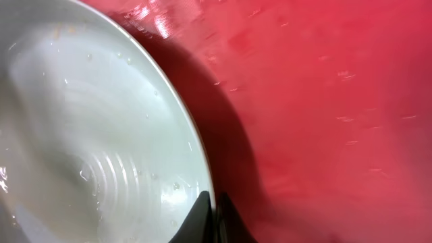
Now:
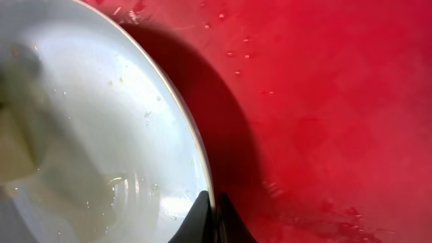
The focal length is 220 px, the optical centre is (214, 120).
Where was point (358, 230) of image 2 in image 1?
out of view
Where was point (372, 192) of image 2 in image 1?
out of view
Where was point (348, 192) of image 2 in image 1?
out of view
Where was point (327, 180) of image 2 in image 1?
out of view
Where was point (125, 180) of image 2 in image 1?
hidden
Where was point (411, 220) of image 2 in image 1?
out of view
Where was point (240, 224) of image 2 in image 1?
on the gripper
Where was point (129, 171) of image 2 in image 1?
hidden
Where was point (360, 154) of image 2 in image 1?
out of view
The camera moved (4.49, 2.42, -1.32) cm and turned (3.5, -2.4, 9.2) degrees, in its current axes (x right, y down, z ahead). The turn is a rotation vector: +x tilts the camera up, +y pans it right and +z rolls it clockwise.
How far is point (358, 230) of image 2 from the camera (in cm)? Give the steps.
Match in image 1: out of view, so can't triangulate
Depth ≈ 8.4 cm
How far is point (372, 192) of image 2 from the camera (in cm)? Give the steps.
Match in image 1: out of view, so can't triangulate
Depth ≈ 8.1 cm
